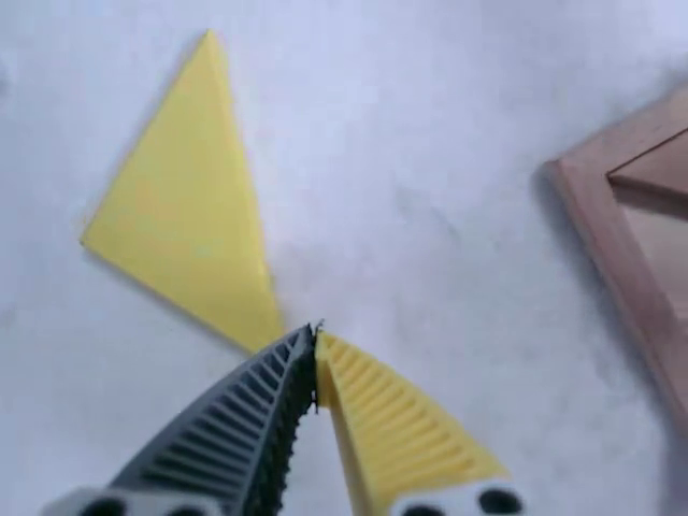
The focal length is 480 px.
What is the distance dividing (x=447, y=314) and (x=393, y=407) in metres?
0.06

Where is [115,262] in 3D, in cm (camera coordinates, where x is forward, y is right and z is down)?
(13.9, -6.5, 0.1)

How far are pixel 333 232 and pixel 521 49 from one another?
0.07 metres

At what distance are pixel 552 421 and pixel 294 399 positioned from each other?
92 mm

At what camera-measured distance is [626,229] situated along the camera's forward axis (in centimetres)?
13.8

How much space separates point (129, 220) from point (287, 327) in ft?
0.18

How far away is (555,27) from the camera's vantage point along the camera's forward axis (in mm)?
138

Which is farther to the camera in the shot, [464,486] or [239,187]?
[239,187]

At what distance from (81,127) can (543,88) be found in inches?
5.25

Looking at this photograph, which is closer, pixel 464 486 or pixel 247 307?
pixel 464 486

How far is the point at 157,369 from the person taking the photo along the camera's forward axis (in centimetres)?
15.0

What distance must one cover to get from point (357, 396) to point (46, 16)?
13.5 cm

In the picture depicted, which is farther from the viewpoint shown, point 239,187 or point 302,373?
point 239,187

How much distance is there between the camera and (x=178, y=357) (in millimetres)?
150

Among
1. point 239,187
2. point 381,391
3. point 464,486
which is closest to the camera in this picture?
point 464,486

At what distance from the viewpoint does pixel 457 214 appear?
145 mm

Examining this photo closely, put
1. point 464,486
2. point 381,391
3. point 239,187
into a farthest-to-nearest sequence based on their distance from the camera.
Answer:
point 239,187
point 381,391
point 464,486

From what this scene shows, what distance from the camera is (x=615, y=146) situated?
135 mm

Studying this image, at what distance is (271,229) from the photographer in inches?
5.70

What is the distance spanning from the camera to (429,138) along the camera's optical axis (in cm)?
14.2

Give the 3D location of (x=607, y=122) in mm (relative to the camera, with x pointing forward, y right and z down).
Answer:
(141, 76, -40)

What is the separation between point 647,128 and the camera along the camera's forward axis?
0.443 feet

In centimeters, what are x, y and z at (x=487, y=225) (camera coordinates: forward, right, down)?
(14.5, 4.3, -1.0)
